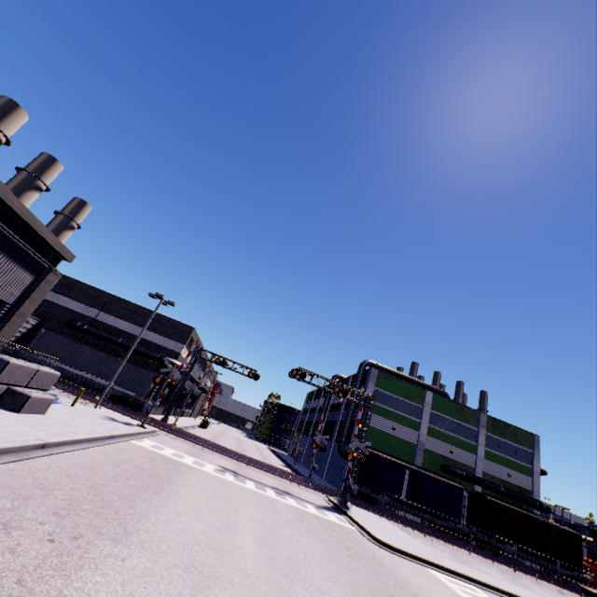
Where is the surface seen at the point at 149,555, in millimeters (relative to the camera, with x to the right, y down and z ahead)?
(-3263, 5636, 6547)

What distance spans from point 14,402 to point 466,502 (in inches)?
1755

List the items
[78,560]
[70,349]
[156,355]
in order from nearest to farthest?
[78,560], [70,349], [156,355]

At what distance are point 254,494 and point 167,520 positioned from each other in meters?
9.00

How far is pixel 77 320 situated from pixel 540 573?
57.1 m

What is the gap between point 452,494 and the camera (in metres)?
31.1

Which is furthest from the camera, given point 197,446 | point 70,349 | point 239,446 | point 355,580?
point 239,446

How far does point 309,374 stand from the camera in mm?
27375

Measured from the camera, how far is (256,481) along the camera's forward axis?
20609 mm

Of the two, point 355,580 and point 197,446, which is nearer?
point 355,580

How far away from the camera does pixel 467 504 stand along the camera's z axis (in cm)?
3369

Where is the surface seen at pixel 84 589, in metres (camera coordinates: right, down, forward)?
(-3.48, 4.72, 4.85)

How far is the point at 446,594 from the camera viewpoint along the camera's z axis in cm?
1225

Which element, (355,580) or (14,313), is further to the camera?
(14,313)

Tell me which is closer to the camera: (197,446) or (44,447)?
(44,447)

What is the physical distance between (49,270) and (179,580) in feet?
53.0

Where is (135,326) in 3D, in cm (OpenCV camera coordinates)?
(-1994, 337, 3656)

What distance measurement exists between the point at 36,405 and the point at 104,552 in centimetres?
1090

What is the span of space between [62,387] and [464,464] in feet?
146

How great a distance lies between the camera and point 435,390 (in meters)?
41.2

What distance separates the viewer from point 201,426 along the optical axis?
50.3 m

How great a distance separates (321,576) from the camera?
9.12 meters

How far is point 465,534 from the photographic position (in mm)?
32094
